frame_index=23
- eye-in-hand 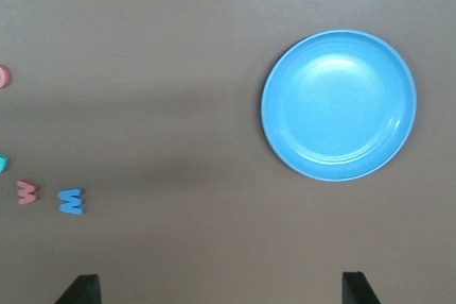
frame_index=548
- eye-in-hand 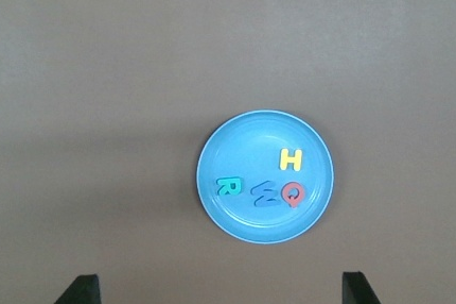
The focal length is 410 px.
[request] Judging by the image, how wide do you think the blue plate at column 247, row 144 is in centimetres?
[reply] Around 19.9 centimeters across.
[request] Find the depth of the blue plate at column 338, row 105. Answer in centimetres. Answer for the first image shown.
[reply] Maybe 54.5 centimeters.
